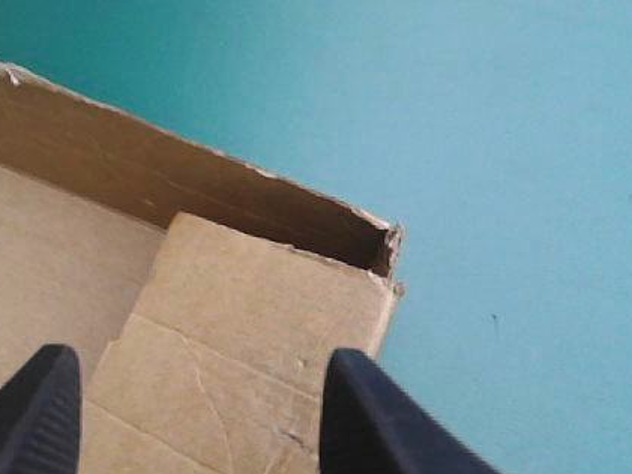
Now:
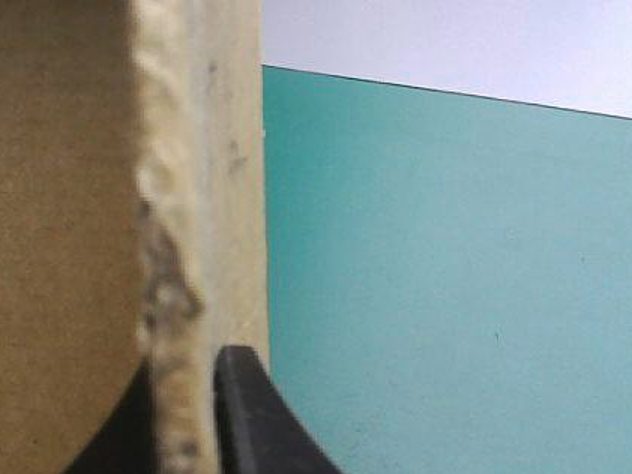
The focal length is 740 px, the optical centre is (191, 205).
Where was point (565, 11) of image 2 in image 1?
out of view
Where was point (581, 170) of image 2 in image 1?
[622, 43]
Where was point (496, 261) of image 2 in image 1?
[484, 197]
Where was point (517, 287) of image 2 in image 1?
[513, 239]
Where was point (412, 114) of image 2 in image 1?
out of view
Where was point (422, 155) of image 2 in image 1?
[384, 14]
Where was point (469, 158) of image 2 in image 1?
[454, 20]
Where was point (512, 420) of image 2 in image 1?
[493, 454]
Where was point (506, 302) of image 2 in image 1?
[496, 264]
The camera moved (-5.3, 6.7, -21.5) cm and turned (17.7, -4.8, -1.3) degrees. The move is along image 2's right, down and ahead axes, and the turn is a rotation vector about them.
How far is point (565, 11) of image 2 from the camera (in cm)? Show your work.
In image 1: out of view, so can't triangulate
Depth ≈ 67.4 cm
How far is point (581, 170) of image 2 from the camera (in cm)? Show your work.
In image 1: (622, 43)
Lens distortion: small
Without the rotation = (622, 43) rotated by (-17.7, 4.8, 1.3) degrees = (702, 283)
Disparity in x = 702 - 581 = 121 px
Pixels from centre = 702 - 191 = 511 px
Depth = (focal length · move right - pixels from centre · move ahead) / disparity = (740 · (-5.3) - 511 · (-21.5)) / 121 = (-3922 - (-10986.5)) / 121 = 7064.5 / 121 = 58.4 cm
